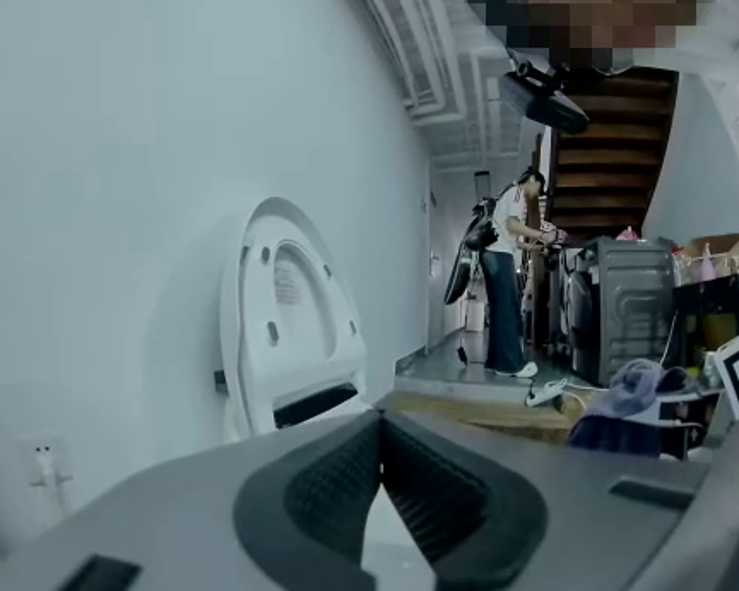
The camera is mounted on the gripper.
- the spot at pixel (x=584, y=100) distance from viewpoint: 152.4 cm.
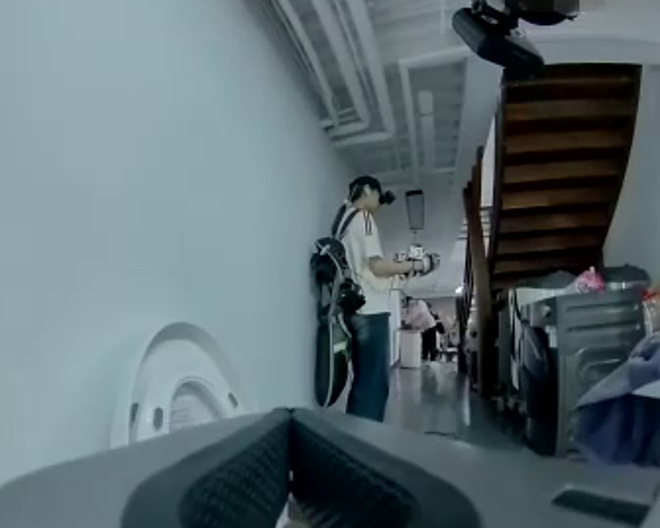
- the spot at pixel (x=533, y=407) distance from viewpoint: 142.2 cm.
